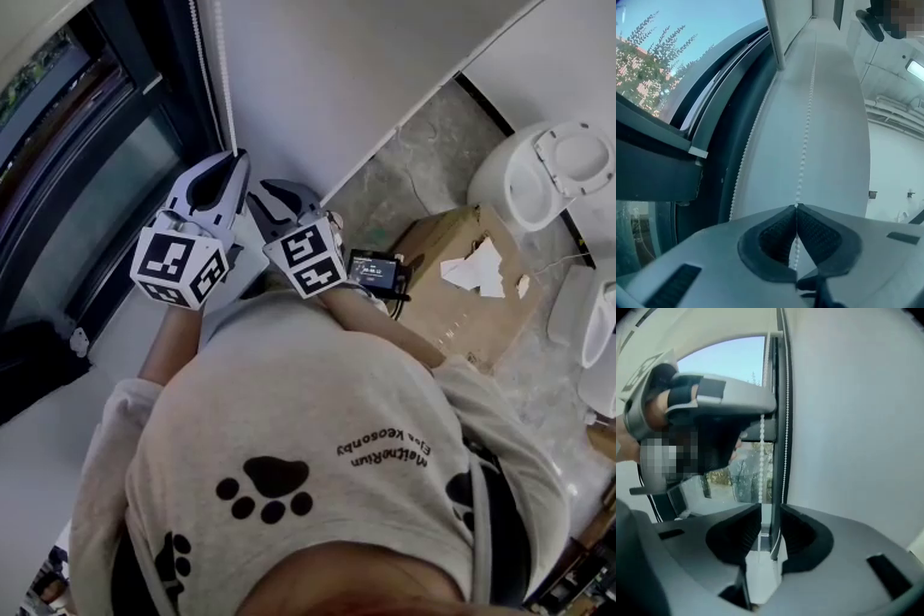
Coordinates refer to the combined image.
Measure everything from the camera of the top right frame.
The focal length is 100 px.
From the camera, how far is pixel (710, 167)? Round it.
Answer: 17 centimeters or so.
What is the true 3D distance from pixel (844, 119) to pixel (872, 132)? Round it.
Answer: Close to 216 centimeters.
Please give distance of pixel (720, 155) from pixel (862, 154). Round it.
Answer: Just about 24 centimeters.
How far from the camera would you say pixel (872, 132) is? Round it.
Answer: About 131 centimeters from the camera.
